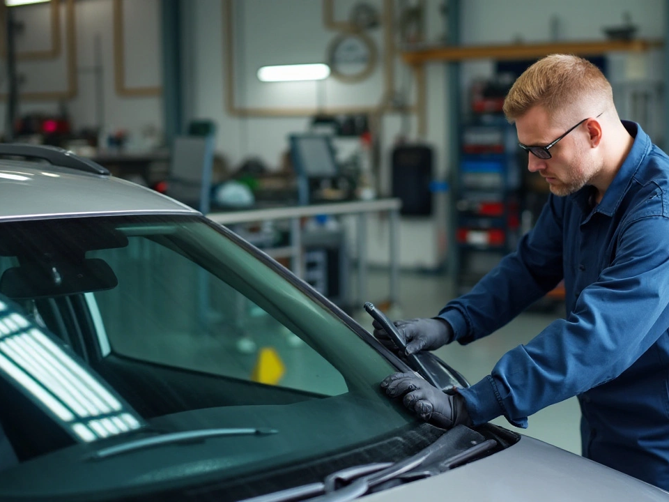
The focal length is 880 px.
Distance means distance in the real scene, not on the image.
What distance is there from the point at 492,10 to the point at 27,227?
783 cm

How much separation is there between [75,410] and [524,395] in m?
0.71

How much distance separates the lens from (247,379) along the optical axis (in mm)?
1890

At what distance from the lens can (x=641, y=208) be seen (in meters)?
1.59

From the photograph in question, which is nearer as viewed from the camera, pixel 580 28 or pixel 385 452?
pixel 385 452

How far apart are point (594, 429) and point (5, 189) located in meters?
1.21

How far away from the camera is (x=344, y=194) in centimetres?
718

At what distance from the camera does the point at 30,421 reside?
1.30 m

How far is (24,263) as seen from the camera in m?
1.49

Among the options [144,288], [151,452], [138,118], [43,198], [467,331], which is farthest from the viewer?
[138,118]

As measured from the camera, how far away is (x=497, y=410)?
1.45 m

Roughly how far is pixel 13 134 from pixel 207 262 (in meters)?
9.34

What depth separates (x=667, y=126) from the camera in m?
7.54

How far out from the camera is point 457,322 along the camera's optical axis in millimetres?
1906

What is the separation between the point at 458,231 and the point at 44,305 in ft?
22.4

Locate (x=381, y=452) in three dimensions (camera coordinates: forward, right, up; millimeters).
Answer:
(1348, 72, -308)

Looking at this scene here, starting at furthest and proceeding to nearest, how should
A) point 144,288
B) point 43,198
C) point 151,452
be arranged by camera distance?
1. point 144,288
2. point 43,198
3. point 151,452

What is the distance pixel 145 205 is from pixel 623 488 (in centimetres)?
96

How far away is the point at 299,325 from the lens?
174 cm

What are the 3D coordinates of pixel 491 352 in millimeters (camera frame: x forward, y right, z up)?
(5495, 986, -636)

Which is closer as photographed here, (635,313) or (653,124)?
(635,313)

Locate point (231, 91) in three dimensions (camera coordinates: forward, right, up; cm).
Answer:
(1063, -123, 191)

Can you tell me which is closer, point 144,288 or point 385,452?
point 385,452
